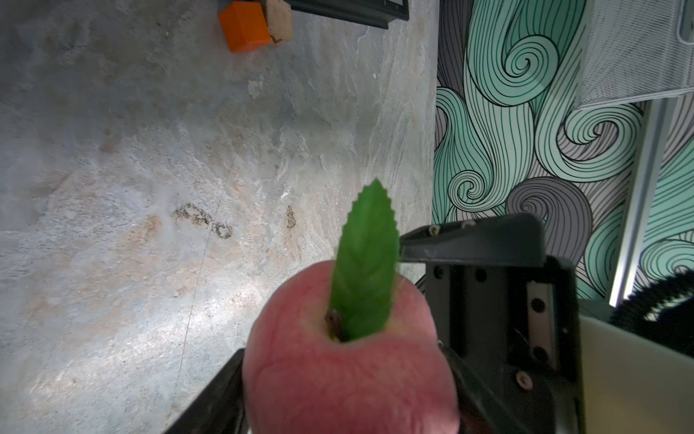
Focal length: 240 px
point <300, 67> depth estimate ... 301 mm
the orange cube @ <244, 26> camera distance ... 218 mm
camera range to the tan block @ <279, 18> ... 241 mm
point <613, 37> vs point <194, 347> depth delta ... 215 mm
